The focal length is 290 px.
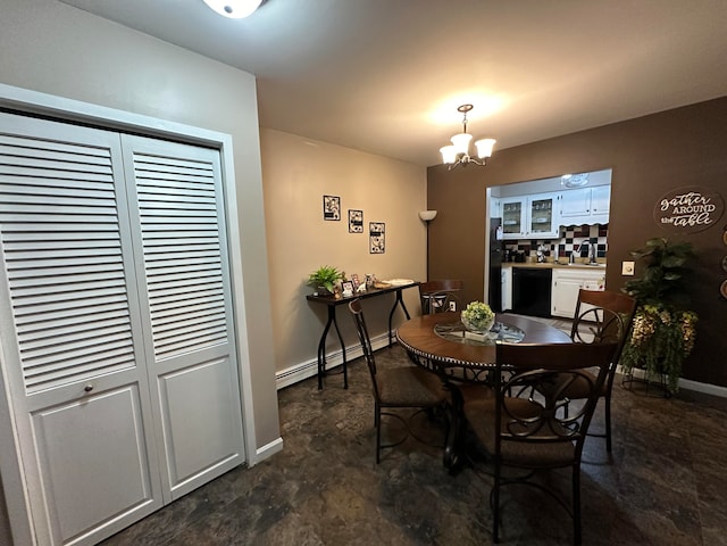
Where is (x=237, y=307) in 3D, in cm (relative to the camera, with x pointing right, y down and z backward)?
(-76, 21, -176)

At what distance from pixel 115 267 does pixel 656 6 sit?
2.80 m

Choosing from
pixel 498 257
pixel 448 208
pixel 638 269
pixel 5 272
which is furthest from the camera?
pixel 498 257

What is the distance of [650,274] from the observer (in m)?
2.49

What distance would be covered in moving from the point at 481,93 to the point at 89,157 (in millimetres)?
2368

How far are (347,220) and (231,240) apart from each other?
5.82 feet

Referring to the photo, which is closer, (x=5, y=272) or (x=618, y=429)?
(x=5, y=272)

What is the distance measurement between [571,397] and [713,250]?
6.79 ft

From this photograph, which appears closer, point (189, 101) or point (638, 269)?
point (189, 101)

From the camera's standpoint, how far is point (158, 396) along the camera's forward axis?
1540 mm

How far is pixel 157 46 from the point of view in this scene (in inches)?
57.0

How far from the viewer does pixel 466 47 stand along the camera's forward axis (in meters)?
1.59

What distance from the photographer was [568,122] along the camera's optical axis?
8.95ft

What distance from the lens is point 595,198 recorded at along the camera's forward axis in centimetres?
440

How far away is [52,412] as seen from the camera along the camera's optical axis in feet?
4.15

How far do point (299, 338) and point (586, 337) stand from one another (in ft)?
12.3

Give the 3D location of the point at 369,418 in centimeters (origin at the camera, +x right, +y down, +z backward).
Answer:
(5, 116, -234)

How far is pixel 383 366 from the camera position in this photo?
3.27m

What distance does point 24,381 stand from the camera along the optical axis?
3.93ft

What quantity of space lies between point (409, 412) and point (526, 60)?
8.41ft

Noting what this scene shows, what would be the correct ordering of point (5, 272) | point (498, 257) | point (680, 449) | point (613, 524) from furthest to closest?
point (498, 257)
point (680, 449)
point (613, 524)
point (5, 272)

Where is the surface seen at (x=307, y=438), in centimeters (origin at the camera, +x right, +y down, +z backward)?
(-41, 120, -212)
